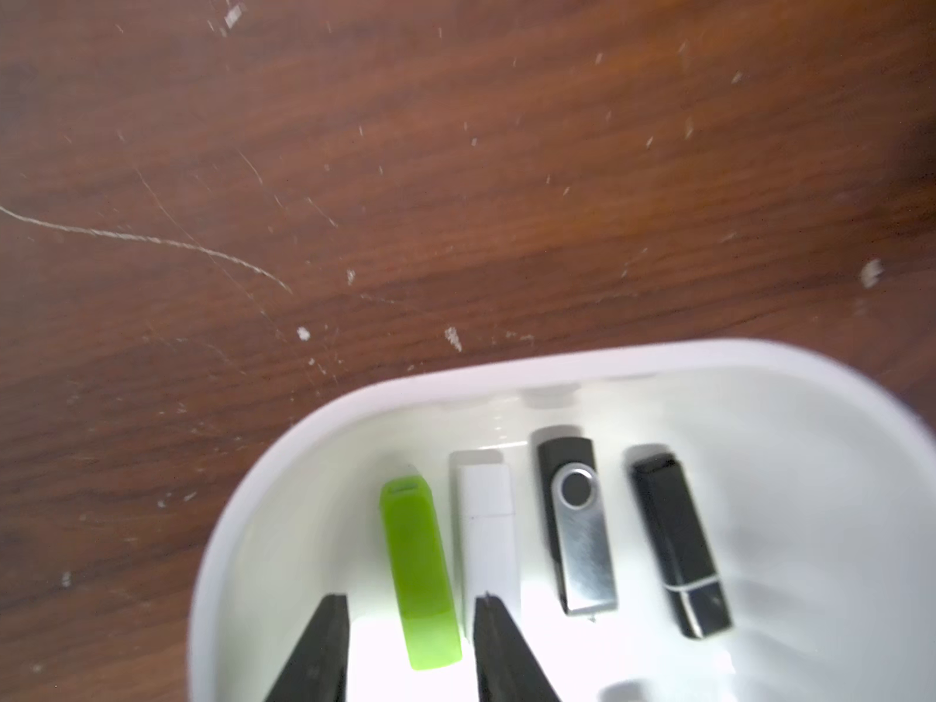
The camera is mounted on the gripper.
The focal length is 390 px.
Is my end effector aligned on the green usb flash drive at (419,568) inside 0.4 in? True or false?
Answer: False
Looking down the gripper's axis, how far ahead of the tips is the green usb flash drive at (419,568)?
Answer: 24 mm
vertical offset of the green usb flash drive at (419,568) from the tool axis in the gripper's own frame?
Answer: 22 mm down
